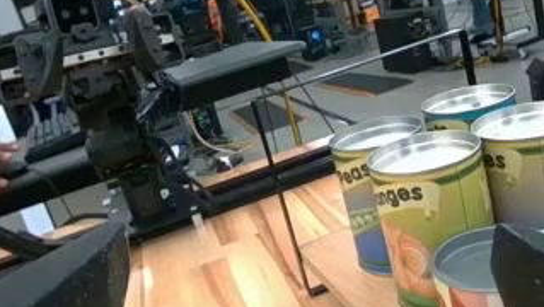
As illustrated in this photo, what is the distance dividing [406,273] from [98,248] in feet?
0.912

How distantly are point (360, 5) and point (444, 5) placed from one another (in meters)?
0.687

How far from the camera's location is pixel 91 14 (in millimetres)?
578

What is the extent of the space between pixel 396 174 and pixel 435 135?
0.056 metres

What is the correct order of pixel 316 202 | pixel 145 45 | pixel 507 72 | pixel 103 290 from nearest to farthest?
pixel 103 290 → pixel 145 45 → pixel 316 202 → pixel 507 72

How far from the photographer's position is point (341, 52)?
4.786 m

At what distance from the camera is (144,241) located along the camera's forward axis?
2.310ft

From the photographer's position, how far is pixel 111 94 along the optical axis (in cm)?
64.7

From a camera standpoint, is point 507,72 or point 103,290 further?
point 507,72

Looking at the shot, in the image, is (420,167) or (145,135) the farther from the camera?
(145,135)

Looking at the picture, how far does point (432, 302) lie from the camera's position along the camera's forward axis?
33.5cm

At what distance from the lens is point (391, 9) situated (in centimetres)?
476.7

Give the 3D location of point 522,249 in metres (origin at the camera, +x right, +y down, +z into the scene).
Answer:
(0.044, 0.017, 0.098)

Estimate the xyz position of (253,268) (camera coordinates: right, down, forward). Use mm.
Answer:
(-19, 115, 556)

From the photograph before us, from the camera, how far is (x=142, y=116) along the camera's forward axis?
2.243 ft

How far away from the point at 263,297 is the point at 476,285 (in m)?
0.260

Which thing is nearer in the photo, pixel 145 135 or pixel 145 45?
pixel 145 45

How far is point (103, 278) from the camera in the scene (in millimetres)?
91

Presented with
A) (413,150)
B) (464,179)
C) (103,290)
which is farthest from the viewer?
(413,150)

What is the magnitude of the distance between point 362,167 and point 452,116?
79mm

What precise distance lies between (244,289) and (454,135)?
0.267 meters

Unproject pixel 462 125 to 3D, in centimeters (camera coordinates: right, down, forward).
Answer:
(13.7, -2.0, 39.7)

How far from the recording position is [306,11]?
15.671 ft
